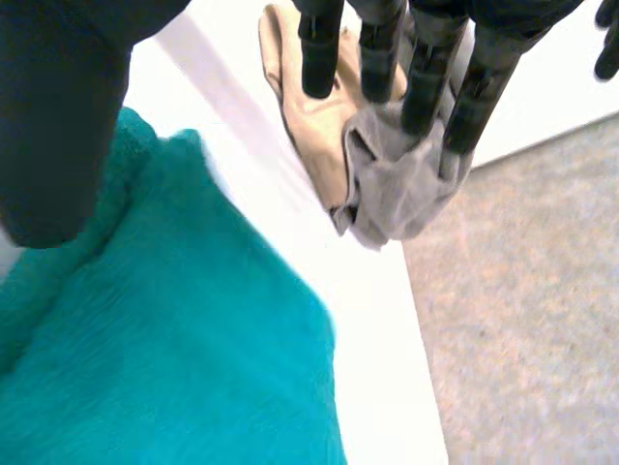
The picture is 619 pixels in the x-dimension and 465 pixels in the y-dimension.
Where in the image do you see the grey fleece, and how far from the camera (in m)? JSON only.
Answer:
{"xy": [397, 193], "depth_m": 0.433}

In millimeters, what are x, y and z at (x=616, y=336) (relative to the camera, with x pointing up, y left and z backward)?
(-150, -434, -528)

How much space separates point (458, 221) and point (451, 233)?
33 millimetres

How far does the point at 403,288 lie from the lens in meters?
0.657

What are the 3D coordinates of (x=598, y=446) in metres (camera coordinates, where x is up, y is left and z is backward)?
(-0.271, -0.365, -0.473)

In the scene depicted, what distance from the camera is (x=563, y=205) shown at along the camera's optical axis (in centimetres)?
67.8

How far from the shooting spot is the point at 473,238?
0.734 m

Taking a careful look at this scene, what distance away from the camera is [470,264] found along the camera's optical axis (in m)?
0.704

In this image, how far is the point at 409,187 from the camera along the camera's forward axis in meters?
0.435

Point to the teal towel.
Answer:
[174, 339]

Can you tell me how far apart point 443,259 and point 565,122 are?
0.369 m

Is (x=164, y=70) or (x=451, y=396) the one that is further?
(x=451, y=396)

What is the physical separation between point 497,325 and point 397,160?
35.1cm

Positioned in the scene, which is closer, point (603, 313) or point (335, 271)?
point (335, 271)

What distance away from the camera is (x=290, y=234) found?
32.3 cm

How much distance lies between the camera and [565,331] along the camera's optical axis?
1.844 feet

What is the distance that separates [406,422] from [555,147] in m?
0.639

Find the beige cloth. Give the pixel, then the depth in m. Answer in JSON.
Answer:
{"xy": [309, 126], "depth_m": 0.388}

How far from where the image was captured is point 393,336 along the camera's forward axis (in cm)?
49.6

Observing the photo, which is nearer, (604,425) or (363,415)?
(363,415)
